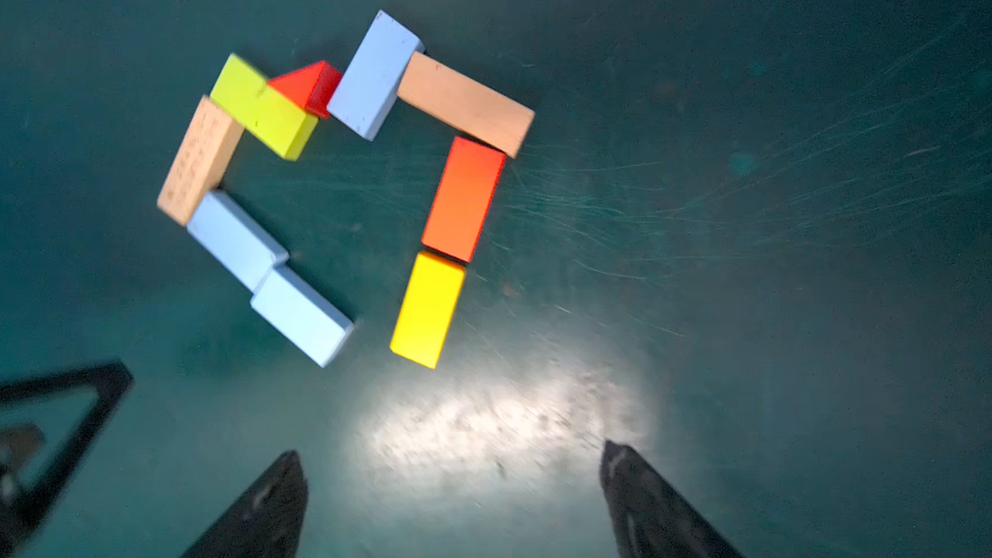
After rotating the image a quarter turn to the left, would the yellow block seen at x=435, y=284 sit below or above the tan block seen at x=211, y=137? Above
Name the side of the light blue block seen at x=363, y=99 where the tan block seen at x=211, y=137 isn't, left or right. Right
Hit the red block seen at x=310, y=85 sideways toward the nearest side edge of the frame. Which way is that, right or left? Left
